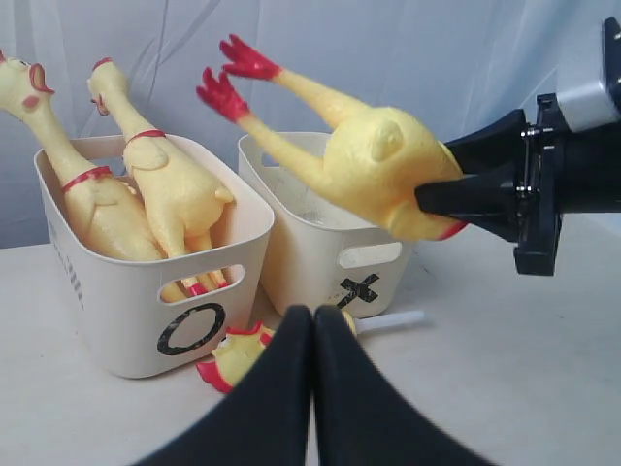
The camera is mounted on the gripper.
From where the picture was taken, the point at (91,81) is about 0.590 metres away.
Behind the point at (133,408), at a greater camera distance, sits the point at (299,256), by 0.070 metres.
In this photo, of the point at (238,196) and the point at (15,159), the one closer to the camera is the point at (238,196).
